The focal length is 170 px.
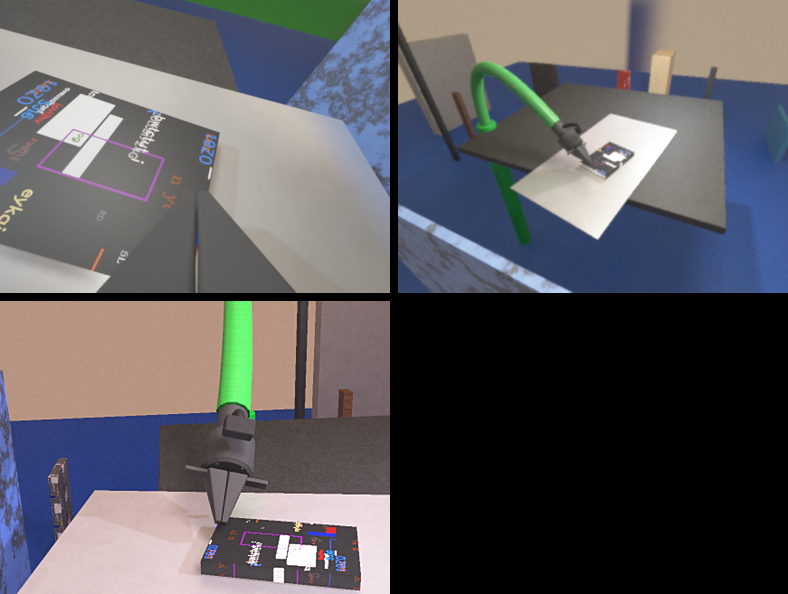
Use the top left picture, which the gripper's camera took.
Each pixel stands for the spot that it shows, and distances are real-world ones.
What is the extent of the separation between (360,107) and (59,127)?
574mm

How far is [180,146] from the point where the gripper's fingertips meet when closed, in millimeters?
50

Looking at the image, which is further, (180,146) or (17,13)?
(17,13)

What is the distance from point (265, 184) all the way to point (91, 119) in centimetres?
16.4

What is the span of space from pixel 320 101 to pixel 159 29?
48.8cm

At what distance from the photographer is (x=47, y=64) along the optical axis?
193 millimetres

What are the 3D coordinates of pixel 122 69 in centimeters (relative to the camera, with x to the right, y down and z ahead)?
(-9.2, -9.8, 21.8)

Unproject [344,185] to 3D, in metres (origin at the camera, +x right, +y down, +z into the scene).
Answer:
(0.162, 0.042, 0.186)

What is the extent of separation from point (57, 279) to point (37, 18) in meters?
0.330

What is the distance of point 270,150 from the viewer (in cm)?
19.2

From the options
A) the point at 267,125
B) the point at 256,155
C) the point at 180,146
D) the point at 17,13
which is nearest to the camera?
the point at 180,146

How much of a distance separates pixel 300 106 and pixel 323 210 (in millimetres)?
525

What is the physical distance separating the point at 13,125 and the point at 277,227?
0.701 ft

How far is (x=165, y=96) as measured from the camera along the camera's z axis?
20.5 centimetres

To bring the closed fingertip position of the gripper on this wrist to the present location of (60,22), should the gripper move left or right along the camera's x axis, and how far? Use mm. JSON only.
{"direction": "left", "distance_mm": 199}

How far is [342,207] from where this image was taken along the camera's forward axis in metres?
0.168

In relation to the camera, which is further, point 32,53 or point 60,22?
point 60,22

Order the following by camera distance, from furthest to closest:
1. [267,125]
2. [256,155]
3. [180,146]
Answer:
[267,125]
[256,155]
[180,146]

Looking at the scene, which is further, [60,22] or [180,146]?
[60,22]

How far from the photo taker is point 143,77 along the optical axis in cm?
21.7

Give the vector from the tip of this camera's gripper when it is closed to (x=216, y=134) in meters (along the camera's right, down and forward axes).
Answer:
(0.019, -0.043, 0.054)

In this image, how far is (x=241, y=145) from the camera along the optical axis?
186mm

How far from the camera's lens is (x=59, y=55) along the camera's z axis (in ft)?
0.675

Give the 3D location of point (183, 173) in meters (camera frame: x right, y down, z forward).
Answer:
(-0.009, 0.021, 0.130)

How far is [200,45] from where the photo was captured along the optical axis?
0.313 m

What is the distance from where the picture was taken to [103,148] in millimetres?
128
